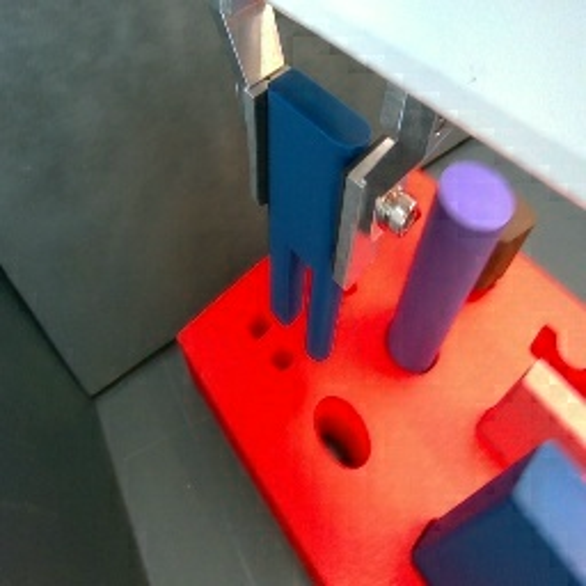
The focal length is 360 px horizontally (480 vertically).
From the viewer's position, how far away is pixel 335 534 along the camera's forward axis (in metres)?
0.189

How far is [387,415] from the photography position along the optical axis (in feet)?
0.717

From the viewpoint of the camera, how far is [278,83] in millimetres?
128

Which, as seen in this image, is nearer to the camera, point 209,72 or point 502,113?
point 502,113

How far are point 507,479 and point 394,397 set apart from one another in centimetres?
10.4

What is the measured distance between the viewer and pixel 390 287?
0.855 feet

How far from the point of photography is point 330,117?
0.391 feet

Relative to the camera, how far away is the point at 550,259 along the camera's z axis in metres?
0.338

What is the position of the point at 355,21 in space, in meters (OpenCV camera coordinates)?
(0.016, -0.047, 0.081)

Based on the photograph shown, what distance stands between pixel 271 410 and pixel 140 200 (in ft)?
0.504

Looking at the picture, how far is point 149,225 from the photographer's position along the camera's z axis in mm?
273

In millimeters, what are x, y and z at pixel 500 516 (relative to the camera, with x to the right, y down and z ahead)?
(68, 53, 112)

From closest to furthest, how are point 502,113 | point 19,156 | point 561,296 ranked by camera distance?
point 502,113 → point 19,156 → point 561,296

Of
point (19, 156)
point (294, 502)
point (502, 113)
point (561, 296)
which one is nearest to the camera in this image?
point (502, 113)

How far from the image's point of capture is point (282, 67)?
0.442 ft

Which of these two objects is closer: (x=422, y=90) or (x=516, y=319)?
(x=422, y=90)

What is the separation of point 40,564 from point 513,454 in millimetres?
242

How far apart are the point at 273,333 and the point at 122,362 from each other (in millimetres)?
123

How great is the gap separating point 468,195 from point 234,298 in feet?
0.513

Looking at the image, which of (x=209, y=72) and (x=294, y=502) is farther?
(x=209, y=72)

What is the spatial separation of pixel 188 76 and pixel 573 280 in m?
0.363

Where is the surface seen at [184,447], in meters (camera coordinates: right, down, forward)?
(-0.073, 0.082, 0.257)

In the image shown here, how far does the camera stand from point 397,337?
8.82 inches
